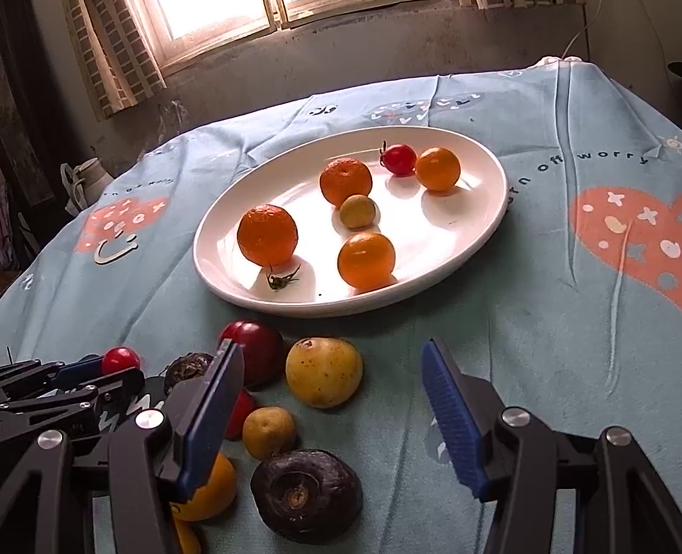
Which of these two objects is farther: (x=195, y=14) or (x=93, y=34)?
(x=195, y=14)

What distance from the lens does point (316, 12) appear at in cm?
88.2

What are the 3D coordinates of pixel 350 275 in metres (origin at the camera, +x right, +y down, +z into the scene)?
(0.006, -0.001, 0.228)

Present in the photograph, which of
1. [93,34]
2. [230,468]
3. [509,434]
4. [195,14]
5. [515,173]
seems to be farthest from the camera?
[195,14]

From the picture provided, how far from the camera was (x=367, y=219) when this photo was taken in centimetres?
28.4

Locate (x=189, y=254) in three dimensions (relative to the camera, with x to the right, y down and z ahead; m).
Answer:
(-0.148, -0.021, 0.341)

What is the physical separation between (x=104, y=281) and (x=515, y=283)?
0.388m

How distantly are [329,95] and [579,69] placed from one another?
1.470ft

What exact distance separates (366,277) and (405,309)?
0.101ft

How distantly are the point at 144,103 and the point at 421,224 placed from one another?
137.3 cm

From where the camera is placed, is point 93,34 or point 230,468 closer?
point 230,468

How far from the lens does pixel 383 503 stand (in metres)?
0.142

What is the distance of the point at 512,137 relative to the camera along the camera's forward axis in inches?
12.68

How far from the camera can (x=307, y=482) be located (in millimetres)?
142

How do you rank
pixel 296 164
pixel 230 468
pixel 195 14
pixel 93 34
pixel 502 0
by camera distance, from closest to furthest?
1. pixel 230 468
2. pixel 296 164
3. pixel 502 0
4. pixel 93 34
5. pixel 195 14

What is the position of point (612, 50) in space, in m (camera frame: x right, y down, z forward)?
(0.819, -0.650, 0.722)

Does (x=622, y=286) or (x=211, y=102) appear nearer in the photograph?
(x=622, y=286)

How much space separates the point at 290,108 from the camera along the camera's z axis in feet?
2.094

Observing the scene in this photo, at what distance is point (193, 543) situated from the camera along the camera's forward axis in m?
0.128

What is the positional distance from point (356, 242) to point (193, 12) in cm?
130.2

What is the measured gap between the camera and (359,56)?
0.971 meters

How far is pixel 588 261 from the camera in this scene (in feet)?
0.640

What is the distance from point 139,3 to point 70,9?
0.294 metres
